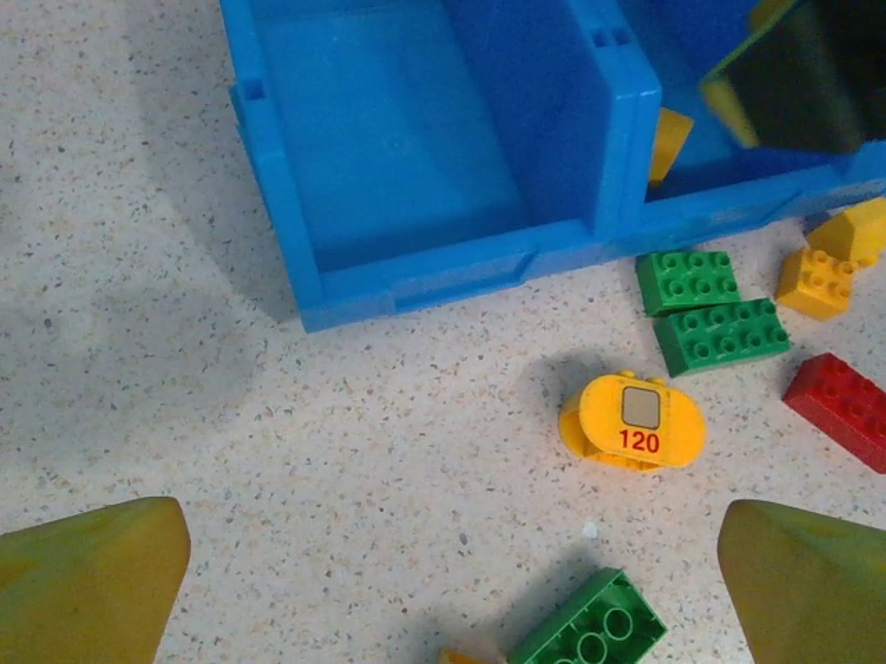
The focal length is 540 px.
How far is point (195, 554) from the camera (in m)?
0.242
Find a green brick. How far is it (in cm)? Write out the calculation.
Position in the image: (721, 335)
Endpoints: (660, 348), (780, 323)
Size in the image = sqrt((780 - 660)**2 + (348 - 323)**2) = 123 px
Actual size ~ 6.7 cm
Distance = focal length * actual size / size in the image = 540 * 6.7 / 123 = 29.4 cm
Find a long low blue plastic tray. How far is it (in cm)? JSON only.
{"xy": [447, 151], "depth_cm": 32.8}
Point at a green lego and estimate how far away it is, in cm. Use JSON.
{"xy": [604, 625], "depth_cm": 23.2}
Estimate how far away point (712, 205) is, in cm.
27.4
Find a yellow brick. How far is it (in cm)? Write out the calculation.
Position in the image: (817, 280)
Endpoints: (806, 314), (826, 255)
Size in the image = sqrt((826 - 806)**2 + (314 - 255)**2) = 62 px
Actual size ~ 3.6 cm
Distance = focal length * actual size / size in the image = 540 * 3.6 / 62 = 31.4 cm
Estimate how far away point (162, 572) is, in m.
0.086
